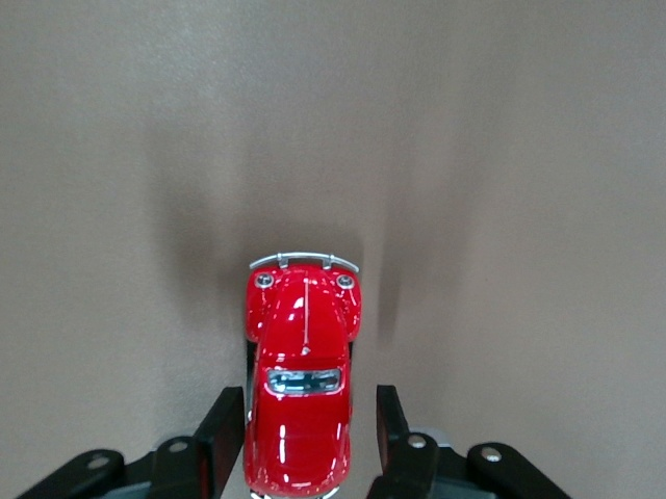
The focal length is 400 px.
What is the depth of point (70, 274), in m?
0.153
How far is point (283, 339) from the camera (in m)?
0.144
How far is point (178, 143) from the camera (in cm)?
15.0
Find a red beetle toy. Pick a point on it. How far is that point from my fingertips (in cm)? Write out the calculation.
Where the fingertips would meet: at (310, 406), depth ~ 16.4 cm
Red beetle toy: at (304, 304), depth ~ 14.7 cm
Ahead = object depth - fingertip depth = 14.7 - 16.4 = -1.7 cm
Right of the fingertips ~ -0.1 cm
Down from the fingertips ~ -4.4 cm
Straight-line distance = sqrt(ahead**2 + right**2 + down**2) = sqrt((-1.7)**2 + (-0.1)**2 + (-4.4)**2) = 4.7 cm
